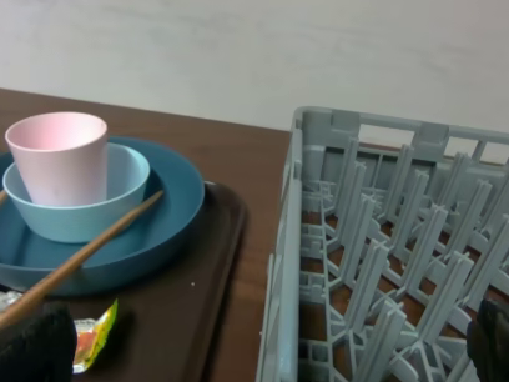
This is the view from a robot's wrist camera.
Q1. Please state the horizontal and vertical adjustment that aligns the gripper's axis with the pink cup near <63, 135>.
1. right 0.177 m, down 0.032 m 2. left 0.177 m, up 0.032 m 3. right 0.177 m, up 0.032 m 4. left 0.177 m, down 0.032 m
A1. 4

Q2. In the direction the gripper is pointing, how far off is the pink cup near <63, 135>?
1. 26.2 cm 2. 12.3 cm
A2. 1

